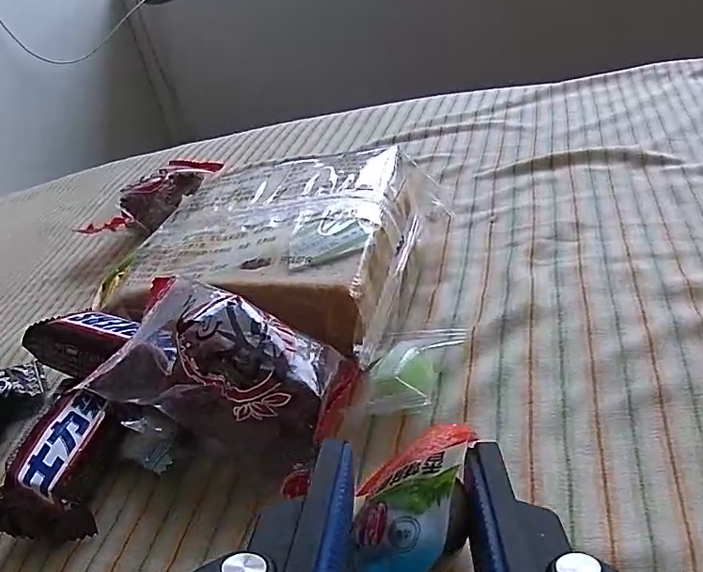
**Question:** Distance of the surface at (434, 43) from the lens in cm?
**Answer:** 72.6 cm

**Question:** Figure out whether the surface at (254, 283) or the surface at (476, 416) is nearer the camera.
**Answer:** the surface at (476, 416)

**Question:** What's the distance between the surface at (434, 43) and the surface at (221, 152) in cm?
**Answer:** 44.9 cm

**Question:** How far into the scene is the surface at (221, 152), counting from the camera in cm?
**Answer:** 39.8 cm

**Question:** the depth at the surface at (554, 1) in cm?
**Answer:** 65.2 cm

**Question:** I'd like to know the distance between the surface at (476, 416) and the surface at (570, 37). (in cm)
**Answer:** 68.4 cm

